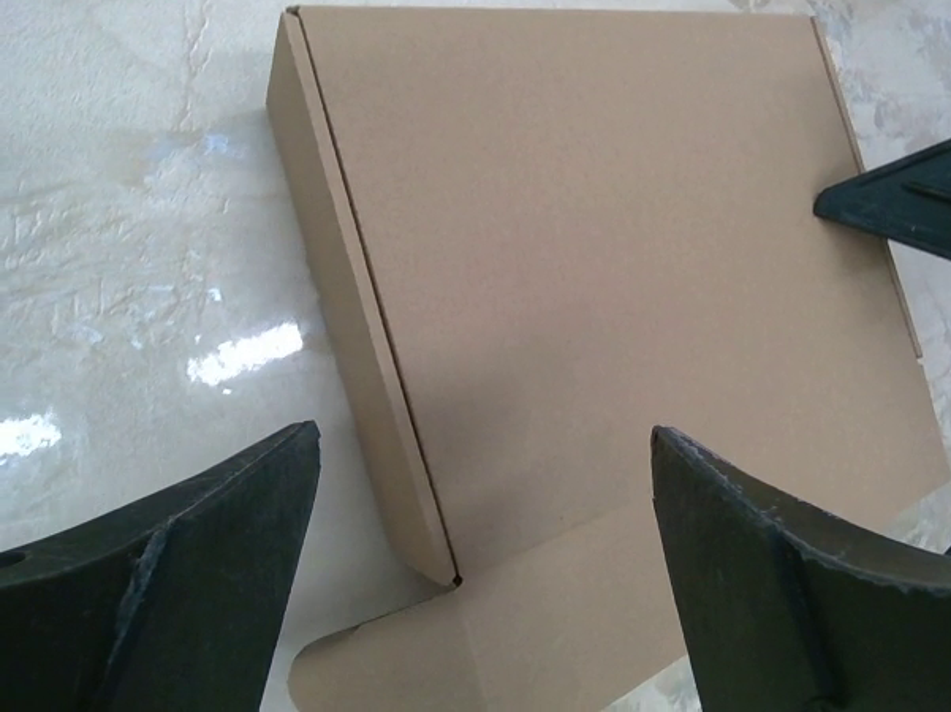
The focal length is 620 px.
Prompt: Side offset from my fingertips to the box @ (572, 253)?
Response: 0.028 metres to the right

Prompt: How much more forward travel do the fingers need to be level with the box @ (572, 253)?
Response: 0.088 metres

